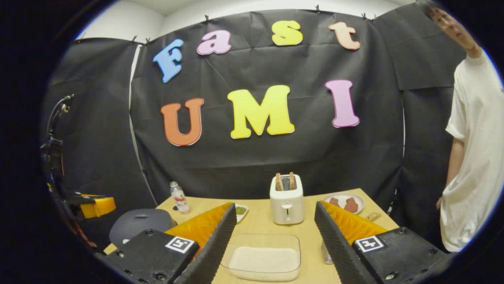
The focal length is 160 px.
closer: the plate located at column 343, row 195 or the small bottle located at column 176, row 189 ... small bottle
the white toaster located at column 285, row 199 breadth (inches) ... 4.7
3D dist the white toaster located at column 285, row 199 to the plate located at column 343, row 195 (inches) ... 13.4
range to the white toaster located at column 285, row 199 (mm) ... 534
